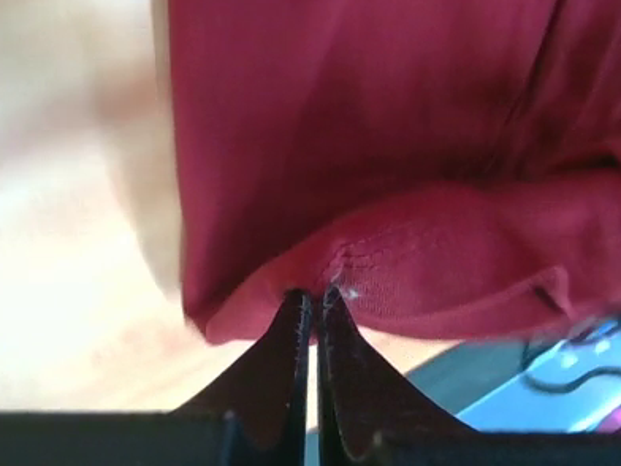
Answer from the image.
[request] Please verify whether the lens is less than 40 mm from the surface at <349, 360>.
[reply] No
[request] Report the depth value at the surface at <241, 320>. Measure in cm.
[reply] About 19.1 cm
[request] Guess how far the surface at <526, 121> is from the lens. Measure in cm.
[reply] About 23.9 cm
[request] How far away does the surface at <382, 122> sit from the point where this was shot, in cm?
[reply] About 19.9 cm
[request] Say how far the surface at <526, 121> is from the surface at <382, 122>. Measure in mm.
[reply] About 74 mm
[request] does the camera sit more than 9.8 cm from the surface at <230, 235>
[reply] Yes
